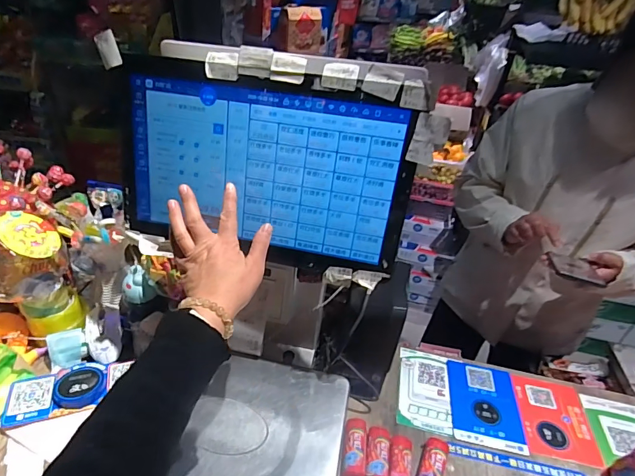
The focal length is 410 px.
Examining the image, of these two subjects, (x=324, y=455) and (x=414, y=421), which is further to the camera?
(x=414, y=421)

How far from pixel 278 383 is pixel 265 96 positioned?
43.5 cm

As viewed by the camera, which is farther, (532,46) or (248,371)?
(532,46)

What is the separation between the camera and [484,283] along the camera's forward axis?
1097mm

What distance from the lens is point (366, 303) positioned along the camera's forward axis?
644mm

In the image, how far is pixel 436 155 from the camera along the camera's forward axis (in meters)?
2.614

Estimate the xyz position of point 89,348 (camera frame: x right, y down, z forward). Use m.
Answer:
(-0.429, 0.208, 0.730)

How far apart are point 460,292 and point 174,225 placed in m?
0.902

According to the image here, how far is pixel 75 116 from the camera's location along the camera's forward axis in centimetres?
242.9

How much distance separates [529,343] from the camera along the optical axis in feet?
3.569

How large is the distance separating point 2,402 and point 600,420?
42.21 inches

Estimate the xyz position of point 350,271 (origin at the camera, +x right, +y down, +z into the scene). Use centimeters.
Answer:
(4.2, 4.5, 55.0)

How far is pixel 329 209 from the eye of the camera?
52.7 cm

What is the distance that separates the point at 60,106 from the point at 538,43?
261.0 centimetres

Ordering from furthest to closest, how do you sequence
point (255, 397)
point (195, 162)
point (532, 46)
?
point (532, 46) > point (255, 397) > point (195, 162)

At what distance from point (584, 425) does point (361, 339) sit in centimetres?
45.1

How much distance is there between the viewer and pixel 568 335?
1.081 metres

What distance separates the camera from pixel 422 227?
7.019ft

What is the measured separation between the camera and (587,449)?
726mm

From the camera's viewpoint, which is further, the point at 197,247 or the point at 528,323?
the point at 528,323

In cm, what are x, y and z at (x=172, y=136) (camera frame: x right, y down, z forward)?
(-18.9, -13.1, 52.1)

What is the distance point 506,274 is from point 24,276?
1.083 m

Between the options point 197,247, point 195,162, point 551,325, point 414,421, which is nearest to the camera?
point 197,247
